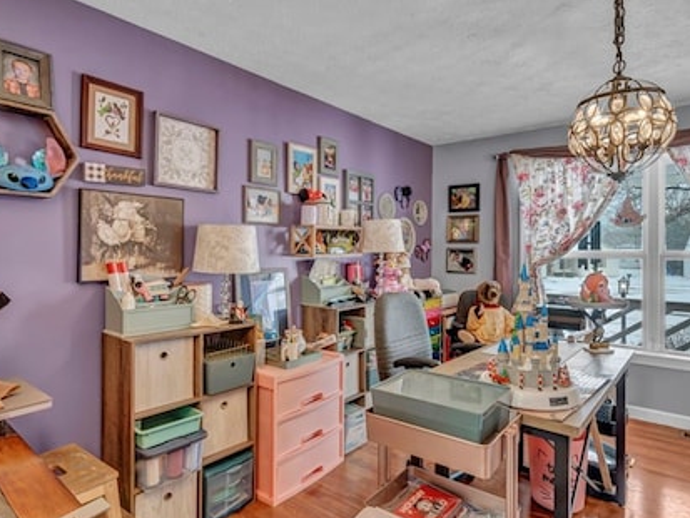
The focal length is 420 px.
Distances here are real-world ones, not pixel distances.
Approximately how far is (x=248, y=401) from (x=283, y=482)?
0.46 meters

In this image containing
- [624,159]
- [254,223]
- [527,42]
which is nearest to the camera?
[624,159]

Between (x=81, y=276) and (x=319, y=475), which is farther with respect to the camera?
(x=319, y=475)

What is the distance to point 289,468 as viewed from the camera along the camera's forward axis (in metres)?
2.28

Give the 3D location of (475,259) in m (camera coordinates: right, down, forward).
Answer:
(1.27, 0.00, 4.08)

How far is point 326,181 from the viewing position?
308 cm

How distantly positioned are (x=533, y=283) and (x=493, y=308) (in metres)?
0.83

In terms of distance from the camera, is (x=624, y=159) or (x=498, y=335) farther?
(x=498, y=335)

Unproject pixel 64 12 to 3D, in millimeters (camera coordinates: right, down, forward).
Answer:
(-1190, -1048, 1770)

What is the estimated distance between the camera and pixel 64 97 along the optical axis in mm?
1781

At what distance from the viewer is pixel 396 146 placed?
3841 mm

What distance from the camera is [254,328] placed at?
2255 mm

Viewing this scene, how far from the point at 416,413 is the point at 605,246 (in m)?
2.94

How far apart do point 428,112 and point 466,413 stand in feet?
8.58

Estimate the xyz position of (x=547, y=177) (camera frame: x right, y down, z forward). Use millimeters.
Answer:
(1746, -704, 3587)

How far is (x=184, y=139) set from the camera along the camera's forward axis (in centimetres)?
218

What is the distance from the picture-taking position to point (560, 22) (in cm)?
193

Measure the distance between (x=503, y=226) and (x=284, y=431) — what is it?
2652 mm

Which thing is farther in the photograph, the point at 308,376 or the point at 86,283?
the point at 308,376

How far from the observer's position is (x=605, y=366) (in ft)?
6.64

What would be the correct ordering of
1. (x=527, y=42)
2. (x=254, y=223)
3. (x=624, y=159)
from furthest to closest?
(x=254, y=223), (x=527, y=42), (x=624, y=159)

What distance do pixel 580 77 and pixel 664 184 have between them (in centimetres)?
131

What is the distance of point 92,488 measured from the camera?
147 cm
